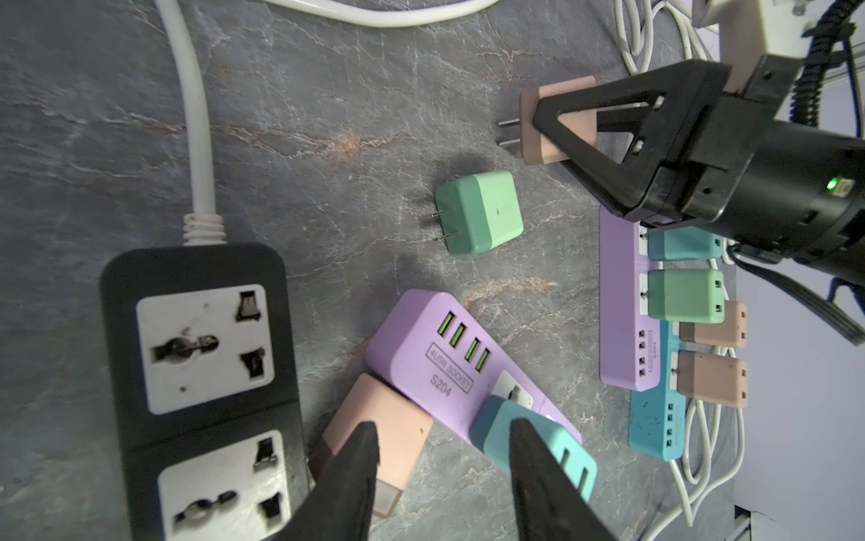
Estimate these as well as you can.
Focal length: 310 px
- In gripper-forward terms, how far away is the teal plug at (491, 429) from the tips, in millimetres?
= 39
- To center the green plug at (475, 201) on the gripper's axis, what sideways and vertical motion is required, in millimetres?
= 23 right / 41 up
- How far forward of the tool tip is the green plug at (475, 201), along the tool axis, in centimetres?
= 10.6
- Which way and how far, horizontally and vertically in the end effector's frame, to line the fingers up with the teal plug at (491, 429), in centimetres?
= 2.7 right / 4.8 down
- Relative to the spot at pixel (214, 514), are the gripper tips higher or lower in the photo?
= Higher.
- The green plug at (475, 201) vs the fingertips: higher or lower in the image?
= Higher.
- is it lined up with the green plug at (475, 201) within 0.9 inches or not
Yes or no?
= No.
